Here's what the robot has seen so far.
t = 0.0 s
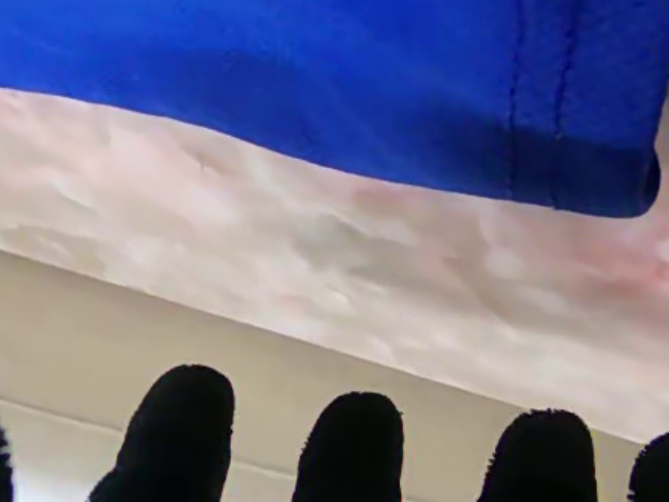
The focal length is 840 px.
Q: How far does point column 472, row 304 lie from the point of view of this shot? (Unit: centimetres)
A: The camera is 24 centimeters from point column 472, row 304.
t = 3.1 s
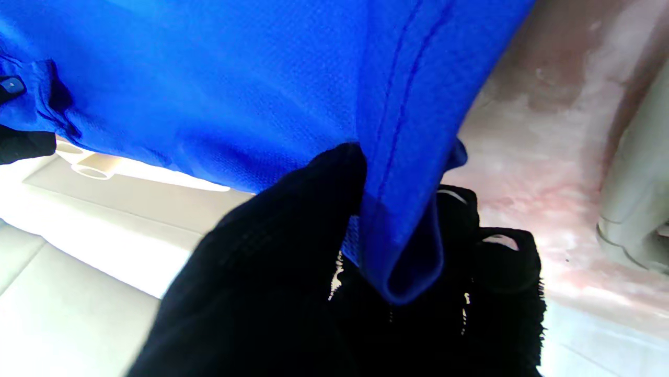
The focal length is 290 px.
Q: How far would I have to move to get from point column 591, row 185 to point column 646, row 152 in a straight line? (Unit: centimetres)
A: Close to 3 centimeters.
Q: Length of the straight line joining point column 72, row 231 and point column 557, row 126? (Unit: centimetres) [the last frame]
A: I'd say 52 centimeters.
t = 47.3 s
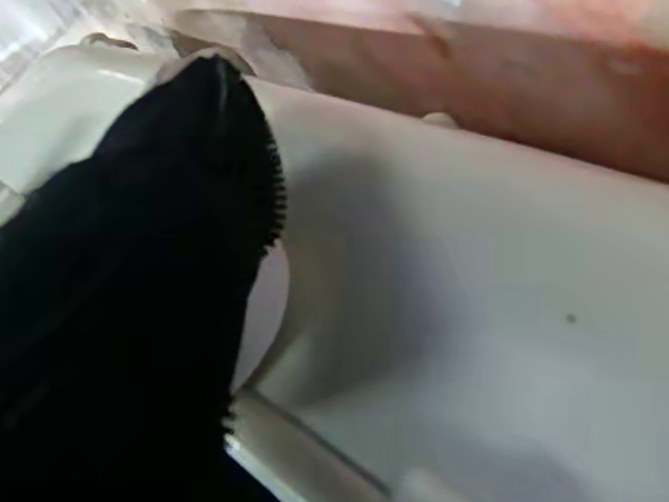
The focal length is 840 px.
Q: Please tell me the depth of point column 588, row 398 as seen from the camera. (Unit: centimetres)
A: I'd say 10 centimeters.
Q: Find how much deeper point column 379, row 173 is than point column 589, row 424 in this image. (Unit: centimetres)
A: Approximately 3 centimeters.
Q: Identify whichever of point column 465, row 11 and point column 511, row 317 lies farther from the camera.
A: Point column 465, row 11 is farther.
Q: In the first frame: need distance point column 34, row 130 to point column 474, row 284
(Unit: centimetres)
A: Around 14 centimeters, point to point.
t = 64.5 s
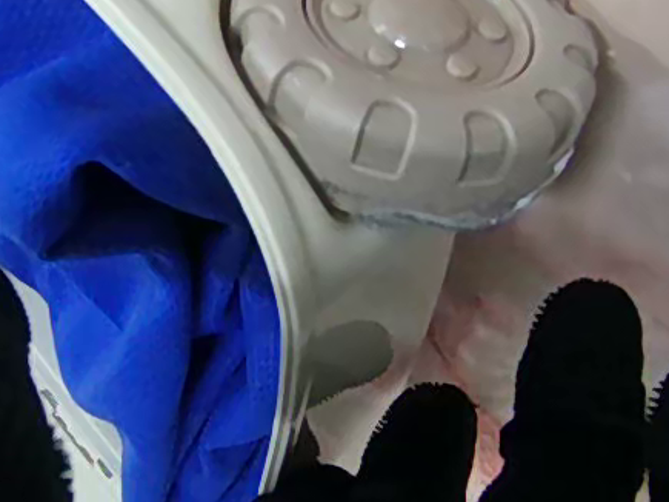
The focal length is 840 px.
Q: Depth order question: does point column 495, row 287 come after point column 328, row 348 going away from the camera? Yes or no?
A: Yes.
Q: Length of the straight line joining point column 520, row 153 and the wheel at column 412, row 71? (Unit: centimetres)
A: Approximately 2 centimeters.
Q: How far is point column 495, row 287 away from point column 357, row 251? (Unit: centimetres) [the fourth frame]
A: It comes to 7 centimeters.
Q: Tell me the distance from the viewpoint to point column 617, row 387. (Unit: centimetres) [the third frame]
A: I'd say 10 centimeters.
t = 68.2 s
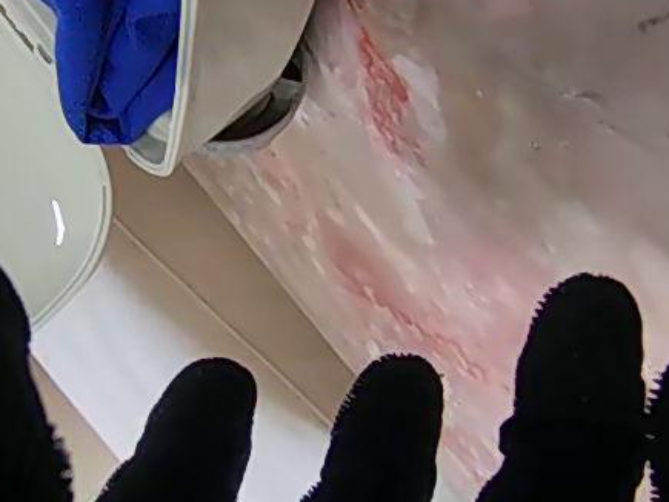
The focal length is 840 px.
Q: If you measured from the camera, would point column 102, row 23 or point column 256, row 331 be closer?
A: Point column 102, row 23, I think.
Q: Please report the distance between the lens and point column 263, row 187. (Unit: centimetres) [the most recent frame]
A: Approximately 38 centimeters.
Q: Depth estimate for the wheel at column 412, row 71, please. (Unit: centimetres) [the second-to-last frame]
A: About 12 centimeters from the camera.
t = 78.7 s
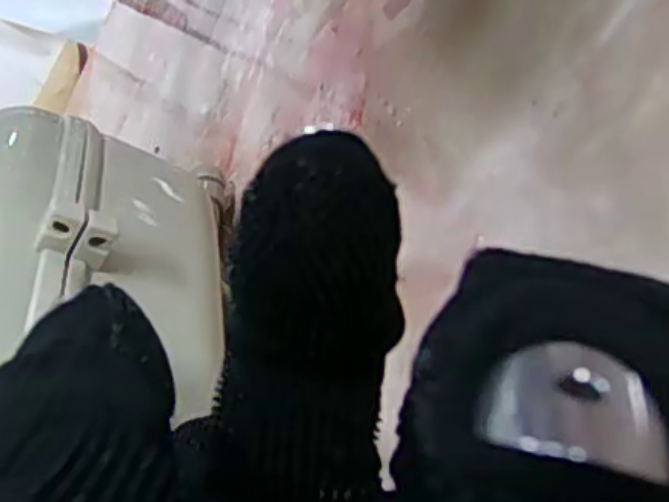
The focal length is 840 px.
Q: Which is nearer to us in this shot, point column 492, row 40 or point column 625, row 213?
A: Point column 625, row 213.
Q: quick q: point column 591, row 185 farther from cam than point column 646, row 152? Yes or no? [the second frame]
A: Yes.
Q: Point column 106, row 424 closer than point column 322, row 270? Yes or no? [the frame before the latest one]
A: No.
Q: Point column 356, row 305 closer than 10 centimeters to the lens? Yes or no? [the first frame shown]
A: No.
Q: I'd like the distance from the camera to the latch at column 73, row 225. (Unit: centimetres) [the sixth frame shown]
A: Roughly 20 centimeters.
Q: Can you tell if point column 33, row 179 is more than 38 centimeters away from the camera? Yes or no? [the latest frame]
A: No.
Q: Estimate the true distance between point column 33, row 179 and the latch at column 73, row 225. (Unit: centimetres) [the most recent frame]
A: Straight line: 2 centimeters.
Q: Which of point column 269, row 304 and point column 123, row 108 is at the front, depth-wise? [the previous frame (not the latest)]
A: Going with point column 123, row 108.
